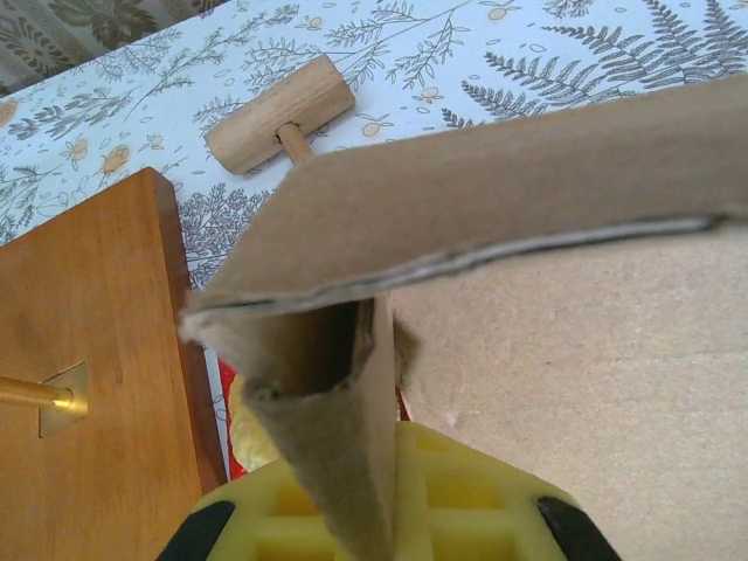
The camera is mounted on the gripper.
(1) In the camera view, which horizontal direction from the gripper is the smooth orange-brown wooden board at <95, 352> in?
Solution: Left.
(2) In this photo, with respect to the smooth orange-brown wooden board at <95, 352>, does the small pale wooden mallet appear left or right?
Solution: Right.
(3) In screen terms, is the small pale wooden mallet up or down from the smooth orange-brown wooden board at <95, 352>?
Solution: Up.
